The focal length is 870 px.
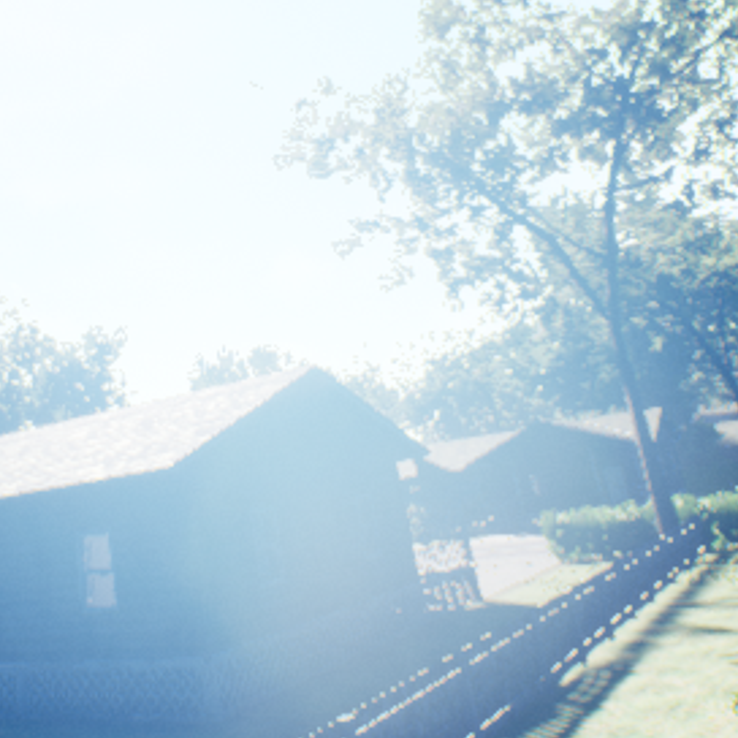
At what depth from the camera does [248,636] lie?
1836 cm

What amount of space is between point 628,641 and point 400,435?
7.84 metres

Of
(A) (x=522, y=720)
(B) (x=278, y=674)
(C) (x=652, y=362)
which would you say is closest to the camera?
(A) (x=522, y=720)

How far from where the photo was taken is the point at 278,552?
65.7 ft

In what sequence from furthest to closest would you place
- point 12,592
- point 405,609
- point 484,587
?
1. point 484,587
2. point 405,609
3. point 12,592

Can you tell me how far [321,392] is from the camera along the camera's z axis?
23401 mm

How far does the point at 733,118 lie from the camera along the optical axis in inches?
1319

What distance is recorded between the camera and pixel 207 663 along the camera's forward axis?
17170mm

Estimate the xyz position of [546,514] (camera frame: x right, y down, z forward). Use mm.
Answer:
(6690, 5463, 39299)

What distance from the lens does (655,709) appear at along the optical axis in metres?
15.1

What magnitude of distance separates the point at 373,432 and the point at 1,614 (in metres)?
11.0

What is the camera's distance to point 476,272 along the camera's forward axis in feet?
117

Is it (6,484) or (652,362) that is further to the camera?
(652,362)

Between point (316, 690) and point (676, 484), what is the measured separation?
182 feet

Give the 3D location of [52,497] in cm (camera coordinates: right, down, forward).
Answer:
(-706, 278, 1894)

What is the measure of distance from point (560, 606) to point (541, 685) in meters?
2.32

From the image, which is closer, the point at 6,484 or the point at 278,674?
the point at 6,484

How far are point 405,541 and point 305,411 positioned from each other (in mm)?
5724

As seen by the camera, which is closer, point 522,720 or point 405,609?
point 522,720

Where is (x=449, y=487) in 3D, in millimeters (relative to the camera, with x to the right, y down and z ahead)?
(2274, 3625, 31259)

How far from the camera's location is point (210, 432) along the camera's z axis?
17773 millimetres

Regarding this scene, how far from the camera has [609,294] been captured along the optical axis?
3454cm

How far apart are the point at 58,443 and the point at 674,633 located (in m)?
14.5
